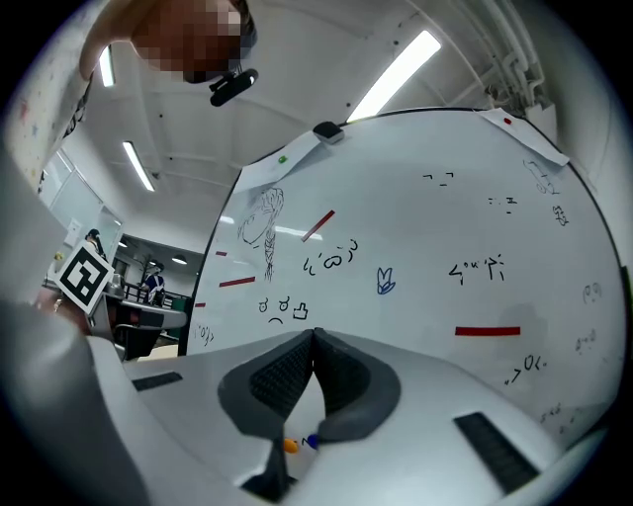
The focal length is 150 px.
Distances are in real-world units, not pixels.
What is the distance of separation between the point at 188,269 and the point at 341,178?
16.404 feet

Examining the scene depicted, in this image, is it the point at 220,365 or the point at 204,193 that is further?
the point at 204,193

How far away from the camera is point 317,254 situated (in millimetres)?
248

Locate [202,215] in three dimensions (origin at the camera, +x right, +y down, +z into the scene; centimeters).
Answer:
(-274.2, -95.1, 304.8)

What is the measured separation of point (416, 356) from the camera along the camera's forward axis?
138 millimetres

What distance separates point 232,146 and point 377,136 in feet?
10.265

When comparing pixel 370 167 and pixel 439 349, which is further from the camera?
pixel 370 167

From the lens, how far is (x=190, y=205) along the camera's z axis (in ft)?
9.309

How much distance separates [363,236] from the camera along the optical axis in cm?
22.6

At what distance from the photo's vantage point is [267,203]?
373mm

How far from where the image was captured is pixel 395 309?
169 millimetres

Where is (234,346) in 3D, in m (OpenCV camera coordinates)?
(-0.157, 0.179, 0.244)

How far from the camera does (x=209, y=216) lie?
3134 millimetres

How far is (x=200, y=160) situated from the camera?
7.950 ft

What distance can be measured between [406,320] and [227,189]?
3.964 m

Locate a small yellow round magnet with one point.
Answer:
[290,446]

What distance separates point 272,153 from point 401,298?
629mm

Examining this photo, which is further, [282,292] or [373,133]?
[373,133]
